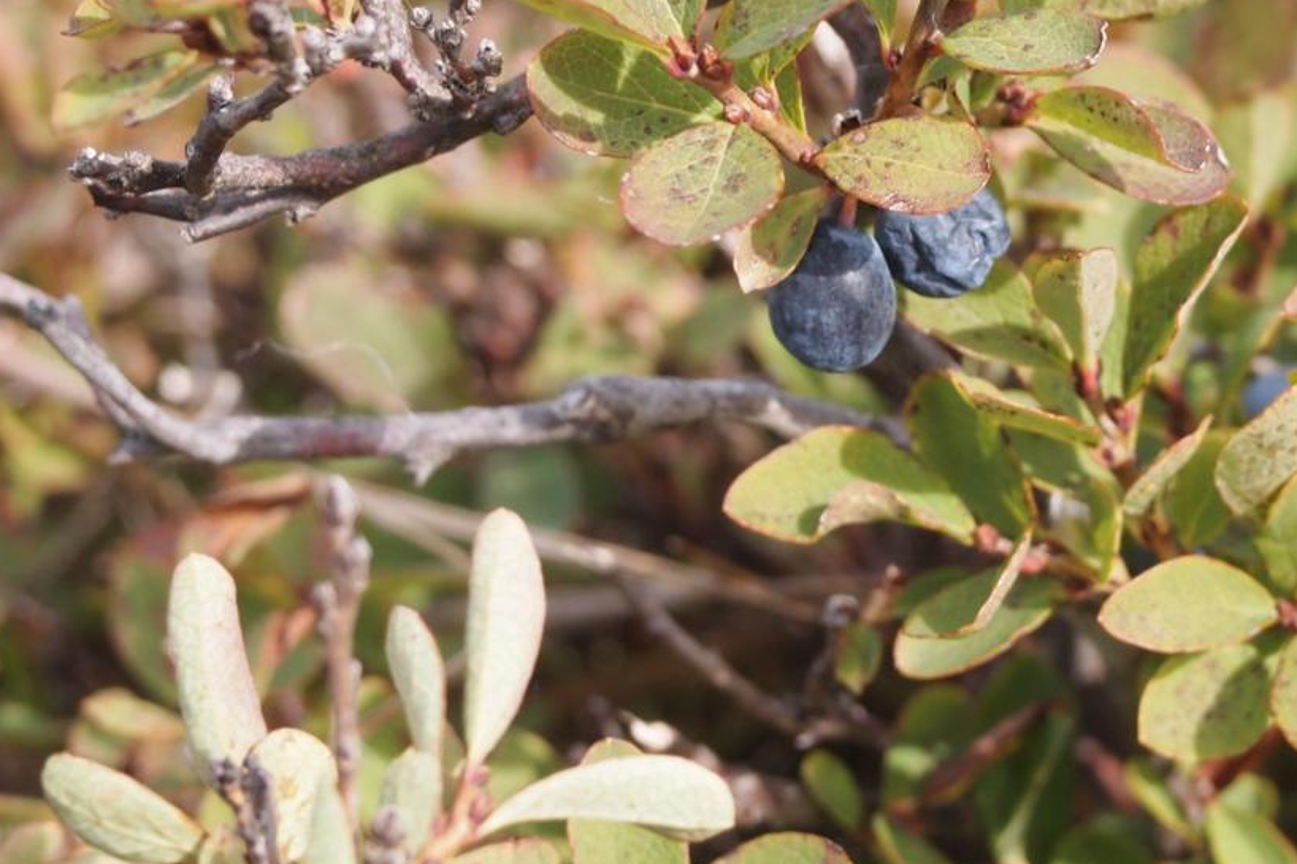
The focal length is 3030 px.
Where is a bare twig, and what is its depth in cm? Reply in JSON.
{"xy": [321, 53], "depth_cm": 18.0}
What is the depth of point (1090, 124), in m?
0.193
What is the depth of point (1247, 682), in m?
0.203
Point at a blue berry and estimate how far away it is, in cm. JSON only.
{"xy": [836, 302], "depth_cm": 19.1}
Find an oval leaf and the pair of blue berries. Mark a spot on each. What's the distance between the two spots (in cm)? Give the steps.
Oval leaf: at (909, 164), depth ≈ 18.4 cm
Pair of blue berries: at (866, 275), depth ≈ 19.2 cm
Gap in the image plane ≈ 0.7 cm
Depth gap = 19.2 - 18.4 = 0.8 cm
Straight-line distance = √(gap in the image plane² + depth gap²) = √(0.7² + 0.8²) = 1.1 cm
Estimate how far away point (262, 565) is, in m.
0.253
